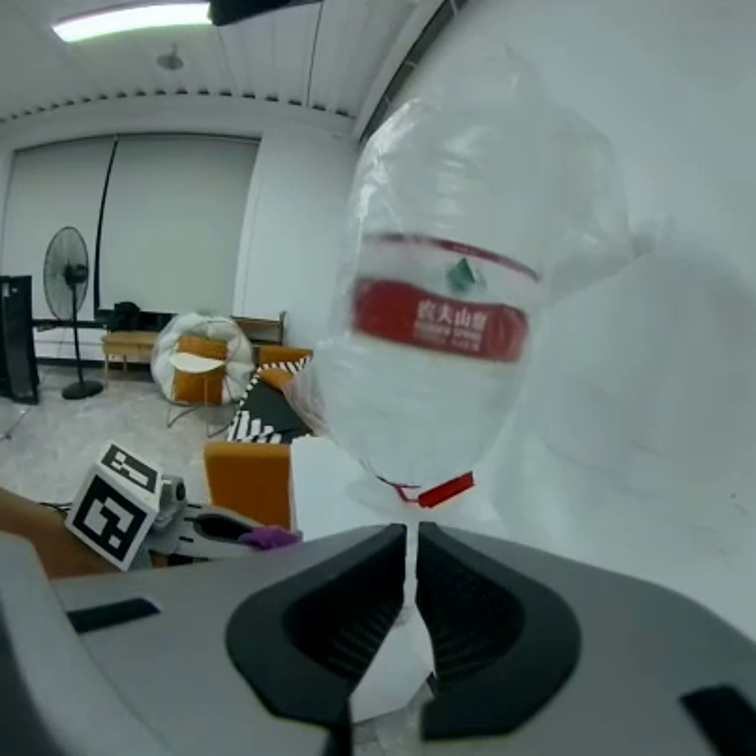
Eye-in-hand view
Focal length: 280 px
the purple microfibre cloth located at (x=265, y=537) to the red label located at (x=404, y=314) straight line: 9.8 inches.
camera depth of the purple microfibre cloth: 9.0 inches.
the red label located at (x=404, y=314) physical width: 2.0 inches.
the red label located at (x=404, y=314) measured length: 7.4 inches.
